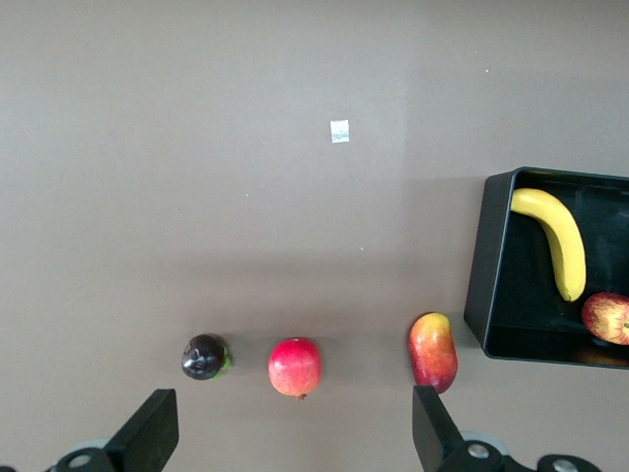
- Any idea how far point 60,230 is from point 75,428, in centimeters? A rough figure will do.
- They're about 31 cm apart.
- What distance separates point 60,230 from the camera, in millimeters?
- Looks like 580 mm.
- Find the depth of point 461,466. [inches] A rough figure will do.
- 4 in, roughly.
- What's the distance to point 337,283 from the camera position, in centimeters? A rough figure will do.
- The camera is 58 cm from point 337,283.
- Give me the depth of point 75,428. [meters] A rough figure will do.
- Roughly 0.62 m.
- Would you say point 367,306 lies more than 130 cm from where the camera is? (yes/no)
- No.
